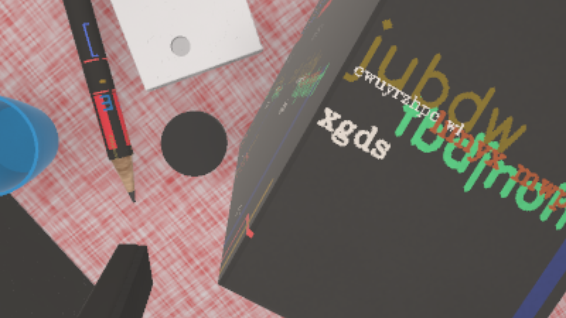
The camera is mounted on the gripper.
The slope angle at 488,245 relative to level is 0 degrees.
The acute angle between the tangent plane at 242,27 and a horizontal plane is 0 degrees.
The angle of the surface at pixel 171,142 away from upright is 90 degrees.
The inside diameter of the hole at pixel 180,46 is 0.4 in.
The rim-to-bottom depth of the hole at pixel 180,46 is 0.2 in.
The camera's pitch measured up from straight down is 9 degrees.
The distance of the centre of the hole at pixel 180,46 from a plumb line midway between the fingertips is 3.8 in.
